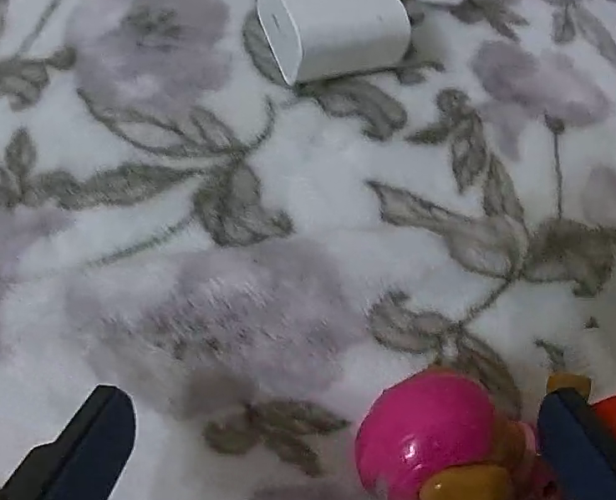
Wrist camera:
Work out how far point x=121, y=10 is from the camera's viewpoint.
17.5 centimeters.
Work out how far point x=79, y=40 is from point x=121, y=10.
2.1 centimeters.
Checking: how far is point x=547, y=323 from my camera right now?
15.5 centimeters.
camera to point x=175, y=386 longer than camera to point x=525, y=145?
No.
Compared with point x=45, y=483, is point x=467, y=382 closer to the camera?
No.
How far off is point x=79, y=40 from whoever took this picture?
16.8 centimeters.
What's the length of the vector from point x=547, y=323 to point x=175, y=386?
11.7 centimeters.
